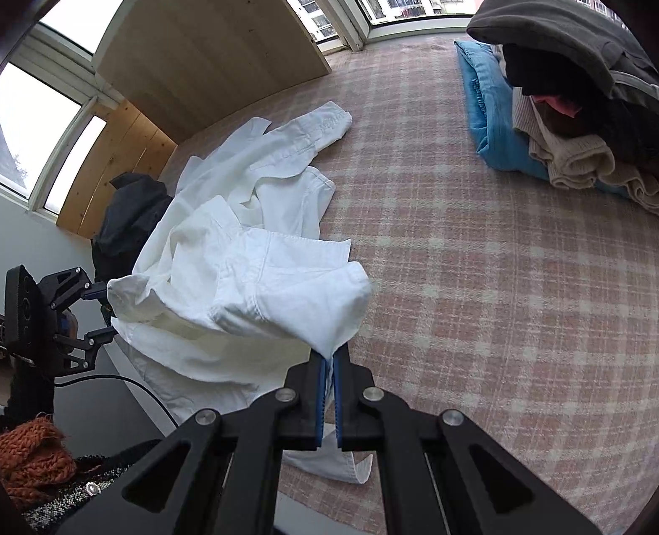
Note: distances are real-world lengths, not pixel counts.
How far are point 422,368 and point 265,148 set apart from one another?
31.9cm

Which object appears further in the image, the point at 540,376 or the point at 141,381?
the point at 141,381

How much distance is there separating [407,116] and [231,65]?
0.370 meters

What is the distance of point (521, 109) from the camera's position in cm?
14.3

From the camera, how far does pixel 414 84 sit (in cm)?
26.1

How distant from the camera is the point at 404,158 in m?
0.233

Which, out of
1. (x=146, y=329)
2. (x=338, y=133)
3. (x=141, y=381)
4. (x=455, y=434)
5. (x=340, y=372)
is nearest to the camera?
(x=455, y=434)

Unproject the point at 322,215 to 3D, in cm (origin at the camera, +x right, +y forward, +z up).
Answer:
(-0.6, 25.5, 5.2)

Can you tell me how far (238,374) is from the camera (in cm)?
17.0

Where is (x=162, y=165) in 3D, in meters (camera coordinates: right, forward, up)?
(-0.504, 0.618, 0.313)

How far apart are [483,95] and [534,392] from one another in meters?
0.246

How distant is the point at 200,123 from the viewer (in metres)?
0.531

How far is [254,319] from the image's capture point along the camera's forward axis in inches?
4.79

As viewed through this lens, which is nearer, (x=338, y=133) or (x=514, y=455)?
(x=514, y=455)

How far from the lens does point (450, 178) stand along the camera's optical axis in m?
0.203

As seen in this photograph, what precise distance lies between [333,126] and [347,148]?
0.047m

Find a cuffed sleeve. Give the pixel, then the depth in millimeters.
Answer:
(315, 128), 305 millimeters

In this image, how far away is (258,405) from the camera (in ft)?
0.225
